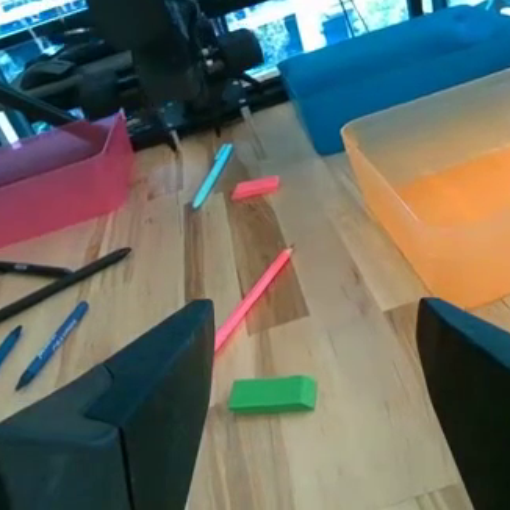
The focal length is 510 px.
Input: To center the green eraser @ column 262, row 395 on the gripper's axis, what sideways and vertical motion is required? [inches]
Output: 0.7 inches to the left and 5.2 inches down.
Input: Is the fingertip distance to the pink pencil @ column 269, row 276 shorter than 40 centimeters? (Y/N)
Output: Y.
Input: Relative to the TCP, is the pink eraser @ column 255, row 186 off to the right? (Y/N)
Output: N.
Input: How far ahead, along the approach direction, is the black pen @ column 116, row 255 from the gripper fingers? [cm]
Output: 34.0 centimeters.
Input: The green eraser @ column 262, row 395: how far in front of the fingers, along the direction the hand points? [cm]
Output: 14.2 centimeters.
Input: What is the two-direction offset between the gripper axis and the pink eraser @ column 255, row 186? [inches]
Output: 1.2 inches to the left and 3.3 inches down.
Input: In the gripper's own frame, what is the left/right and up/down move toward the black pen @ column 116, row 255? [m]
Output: 0.160 meters to the left and 0.132 meters down.
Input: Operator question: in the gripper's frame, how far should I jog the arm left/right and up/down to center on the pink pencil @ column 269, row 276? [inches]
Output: 0.6 inches to the left and 4.4 inches down.
